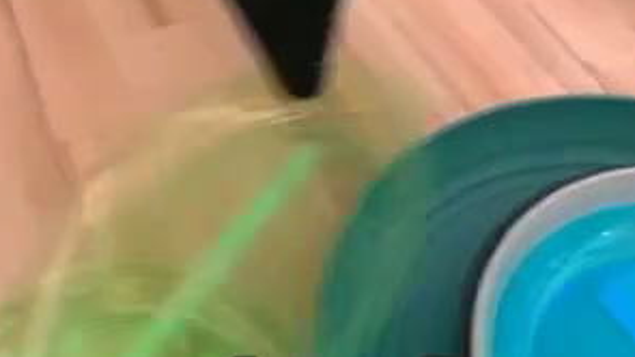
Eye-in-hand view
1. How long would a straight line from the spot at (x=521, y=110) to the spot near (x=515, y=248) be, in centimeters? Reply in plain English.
The distance is about 7.5 cm.
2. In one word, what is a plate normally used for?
Serving
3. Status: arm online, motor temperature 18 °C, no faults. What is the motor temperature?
The motor temperature is 18 °C.
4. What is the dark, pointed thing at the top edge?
A black gripper tip
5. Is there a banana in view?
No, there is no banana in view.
